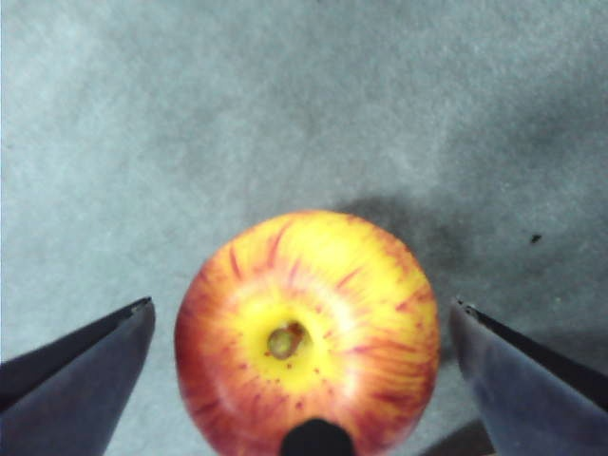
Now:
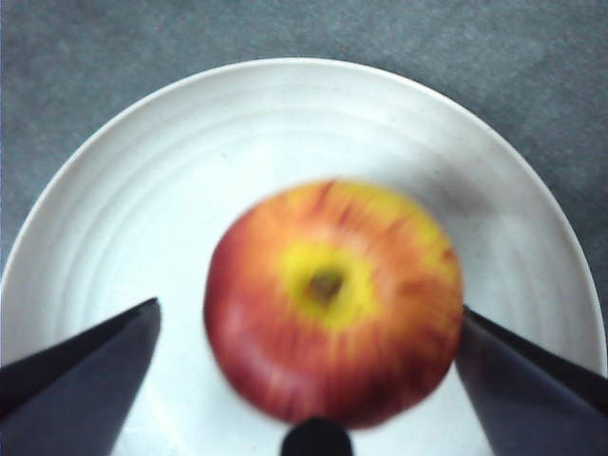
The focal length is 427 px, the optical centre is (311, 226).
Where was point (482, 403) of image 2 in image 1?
on the gripper
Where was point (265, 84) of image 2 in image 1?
out of view
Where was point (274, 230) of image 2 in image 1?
moved
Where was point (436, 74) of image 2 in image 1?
out of view
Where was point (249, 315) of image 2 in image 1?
moved
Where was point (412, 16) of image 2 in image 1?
out of view
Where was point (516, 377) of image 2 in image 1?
on the gripper
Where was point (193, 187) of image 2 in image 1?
out of view
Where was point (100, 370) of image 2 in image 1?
on the gripper
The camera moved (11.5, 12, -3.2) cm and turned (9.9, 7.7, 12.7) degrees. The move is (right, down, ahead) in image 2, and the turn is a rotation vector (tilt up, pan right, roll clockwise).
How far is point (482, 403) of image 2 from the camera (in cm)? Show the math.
Same point in image 1: it moves with the camera, so can't triangulate
Estimated depth ~ 9.7 cm
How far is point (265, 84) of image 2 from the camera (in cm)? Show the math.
Same point in image 1: out of view, so can't triangulate
Estimated depth ~ 15.9 cm
